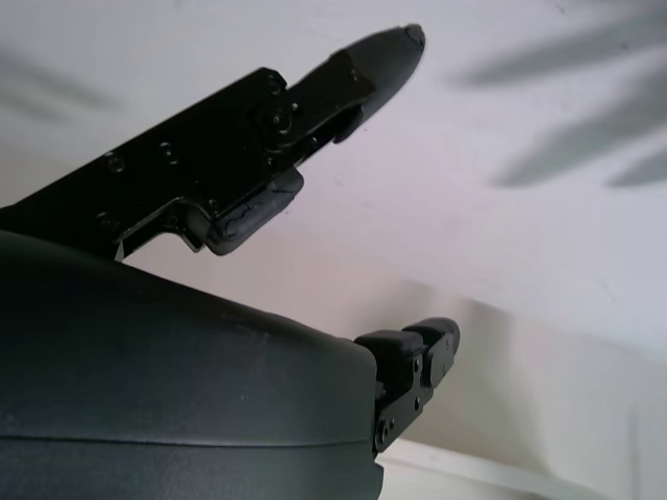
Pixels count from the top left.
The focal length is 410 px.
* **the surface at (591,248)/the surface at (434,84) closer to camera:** surface at (434,84)
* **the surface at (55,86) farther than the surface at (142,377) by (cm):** 37
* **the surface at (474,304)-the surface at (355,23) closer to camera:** surface at (355,23)
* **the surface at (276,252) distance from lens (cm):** 65
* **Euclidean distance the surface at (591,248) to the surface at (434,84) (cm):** 26
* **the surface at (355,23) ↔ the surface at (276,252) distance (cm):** 42
